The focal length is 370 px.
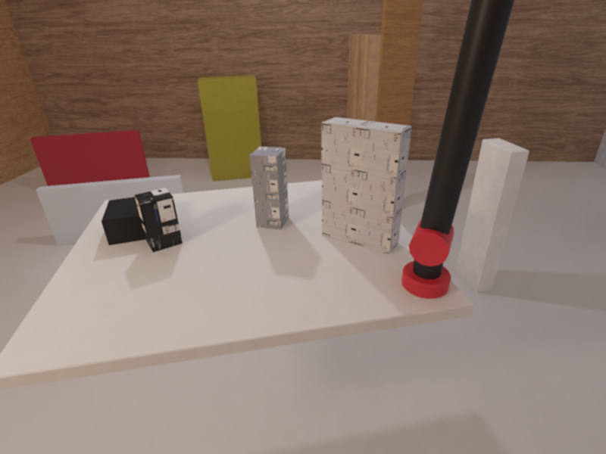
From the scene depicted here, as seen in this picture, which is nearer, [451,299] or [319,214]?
[451,299]

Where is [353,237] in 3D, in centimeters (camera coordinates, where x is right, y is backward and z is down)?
(12.3, -91.7, 2.5)

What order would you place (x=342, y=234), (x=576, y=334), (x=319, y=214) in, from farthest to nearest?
(x=576, y=334), (x=319, y=214), (x=342, y=234)

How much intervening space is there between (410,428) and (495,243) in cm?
96.0

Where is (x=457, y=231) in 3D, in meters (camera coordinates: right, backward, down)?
(1.015, -2.466, 0.032)

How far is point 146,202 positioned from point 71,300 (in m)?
0.254

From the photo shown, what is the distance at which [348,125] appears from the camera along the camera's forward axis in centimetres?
80.4

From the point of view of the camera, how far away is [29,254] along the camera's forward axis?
235.1 centimetres

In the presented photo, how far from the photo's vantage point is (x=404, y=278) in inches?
29.89

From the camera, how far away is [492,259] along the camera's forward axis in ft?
5.988

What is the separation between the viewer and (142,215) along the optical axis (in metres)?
0.888

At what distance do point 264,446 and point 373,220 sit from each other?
0.884 m

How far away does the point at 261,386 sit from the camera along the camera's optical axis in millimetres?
1451

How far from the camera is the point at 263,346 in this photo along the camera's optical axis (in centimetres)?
67.1

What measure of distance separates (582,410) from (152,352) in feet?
4.893

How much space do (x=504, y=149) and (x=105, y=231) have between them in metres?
1.548

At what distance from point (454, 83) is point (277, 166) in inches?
18.09

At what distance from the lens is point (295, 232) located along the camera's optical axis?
3.238ft

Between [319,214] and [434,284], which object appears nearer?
[434,284]

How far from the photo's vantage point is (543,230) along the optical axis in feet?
8.053

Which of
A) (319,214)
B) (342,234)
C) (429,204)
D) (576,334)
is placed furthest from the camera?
(576,334)

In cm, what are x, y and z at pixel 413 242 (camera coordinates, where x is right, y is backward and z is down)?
(20.8, -70.0, 2.9)
